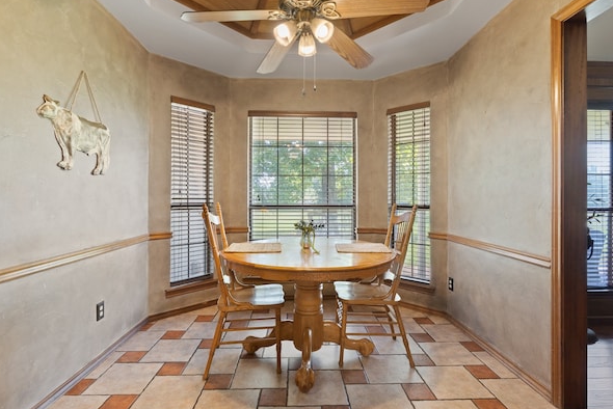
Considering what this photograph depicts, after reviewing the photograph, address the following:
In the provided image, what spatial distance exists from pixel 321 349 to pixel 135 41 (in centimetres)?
303

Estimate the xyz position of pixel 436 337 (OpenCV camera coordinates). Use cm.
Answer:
(110, 113, 273)

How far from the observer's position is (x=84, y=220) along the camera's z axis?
2161 millimetres

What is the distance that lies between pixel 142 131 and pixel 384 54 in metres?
2.40

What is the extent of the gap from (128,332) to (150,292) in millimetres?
448

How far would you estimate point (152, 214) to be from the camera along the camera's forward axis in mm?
3091

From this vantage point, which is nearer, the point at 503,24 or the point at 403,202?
the point at 503,24

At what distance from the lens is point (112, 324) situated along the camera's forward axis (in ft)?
8.14

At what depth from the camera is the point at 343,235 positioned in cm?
383

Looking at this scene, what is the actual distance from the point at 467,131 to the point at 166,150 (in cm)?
283

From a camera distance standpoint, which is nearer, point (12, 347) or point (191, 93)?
point (12, 347)

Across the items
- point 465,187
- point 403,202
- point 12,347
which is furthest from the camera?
point 403,202

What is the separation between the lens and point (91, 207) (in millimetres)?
2244

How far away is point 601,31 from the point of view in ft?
8.84

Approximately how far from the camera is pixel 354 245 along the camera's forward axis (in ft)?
8.21

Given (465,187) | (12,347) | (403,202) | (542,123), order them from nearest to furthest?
(12,347), (542,123), (465,187), (403,202)

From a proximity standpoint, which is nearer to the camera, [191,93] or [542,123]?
[542,123]

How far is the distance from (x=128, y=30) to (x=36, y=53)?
111cm

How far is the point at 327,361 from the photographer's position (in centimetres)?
229

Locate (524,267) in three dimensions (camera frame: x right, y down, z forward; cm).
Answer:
(143, 41, 213)

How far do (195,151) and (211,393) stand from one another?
2388mm

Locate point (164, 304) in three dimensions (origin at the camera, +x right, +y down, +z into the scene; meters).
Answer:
(-1.40, 0.99, 3.18)

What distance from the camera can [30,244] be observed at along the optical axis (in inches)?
67.3
